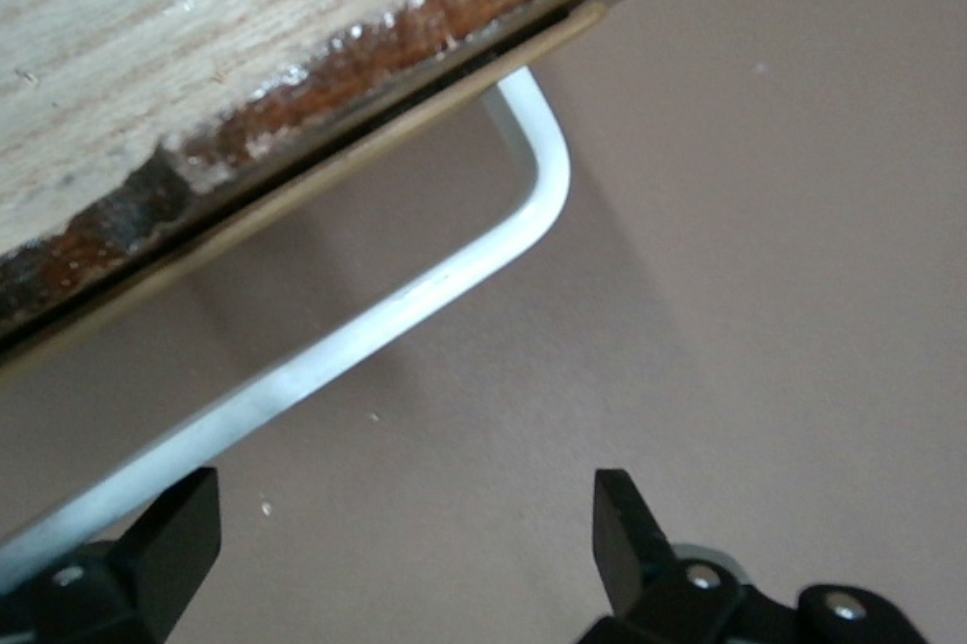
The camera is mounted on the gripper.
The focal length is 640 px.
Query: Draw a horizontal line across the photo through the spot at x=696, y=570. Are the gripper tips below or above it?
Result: Above.
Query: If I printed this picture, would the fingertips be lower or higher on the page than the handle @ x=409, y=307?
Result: Lower.
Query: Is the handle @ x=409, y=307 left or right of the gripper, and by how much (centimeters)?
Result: 0.3 centimeters right.
